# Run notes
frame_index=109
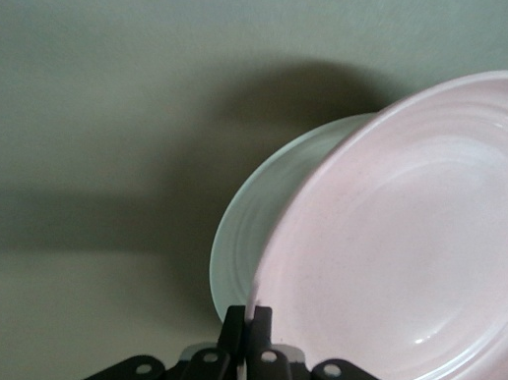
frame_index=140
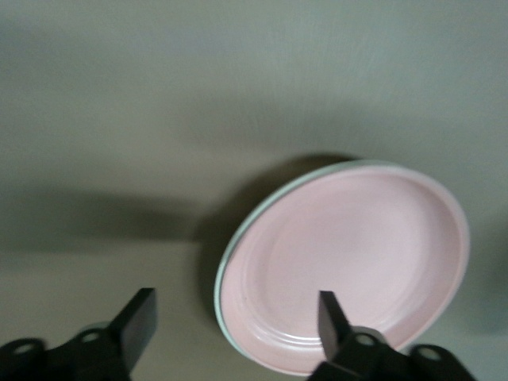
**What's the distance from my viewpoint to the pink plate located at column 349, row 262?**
Somewhere near 0.253 meters.

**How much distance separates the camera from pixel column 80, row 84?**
Approximately 0.168 meters.

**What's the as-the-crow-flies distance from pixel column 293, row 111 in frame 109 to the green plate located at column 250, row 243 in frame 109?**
The distance is about 0.079 meters.

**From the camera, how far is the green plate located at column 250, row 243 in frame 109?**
Roughly 0.223 meters.

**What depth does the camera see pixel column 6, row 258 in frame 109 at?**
Looks like 0.220 meters.

